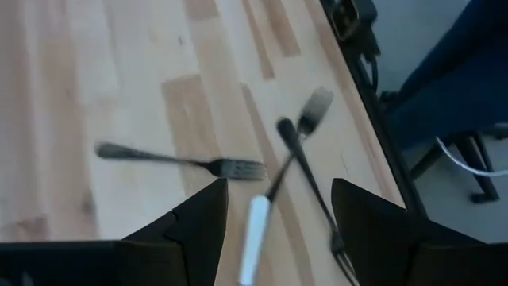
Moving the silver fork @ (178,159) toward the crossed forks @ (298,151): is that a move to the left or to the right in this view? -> right
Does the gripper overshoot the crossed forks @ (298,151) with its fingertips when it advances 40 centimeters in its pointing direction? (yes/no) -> yes
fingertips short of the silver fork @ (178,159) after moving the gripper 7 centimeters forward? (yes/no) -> yes
